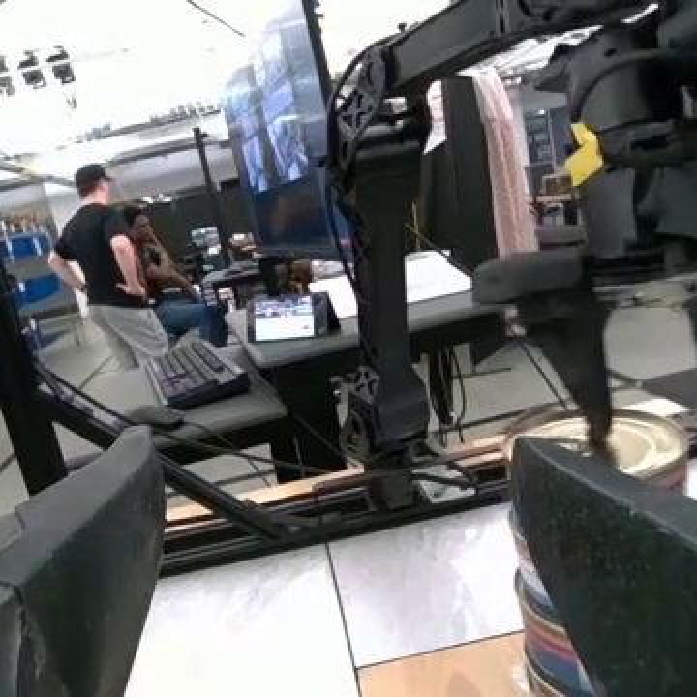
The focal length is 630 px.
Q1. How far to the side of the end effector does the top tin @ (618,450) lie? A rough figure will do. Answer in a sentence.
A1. The horizontal offset in the image from the tool tip to the top tin @ (618,450) is 15 cm to the right.

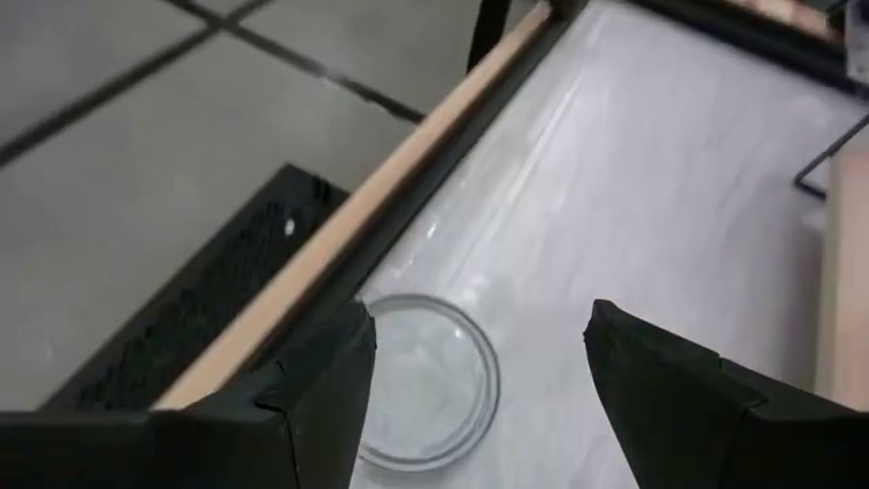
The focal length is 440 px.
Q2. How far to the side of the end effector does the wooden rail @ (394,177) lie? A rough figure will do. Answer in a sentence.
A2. The horizontal offset in the image from the tool tip to the wooden rail @ (394,177) is 4 cm to the left.

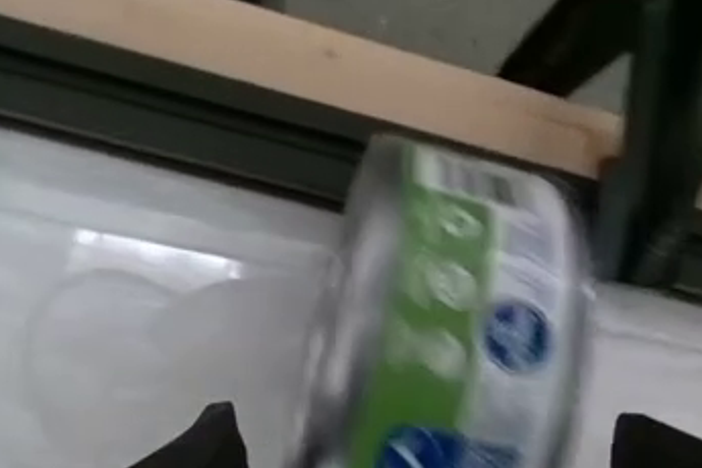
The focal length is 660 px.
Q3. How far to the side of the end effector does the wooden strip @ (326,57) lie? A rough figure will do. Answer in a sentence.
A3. The horizontal offset in the image from the tool tip to the wooden strip @ (326,57) is 2 cm to the left.

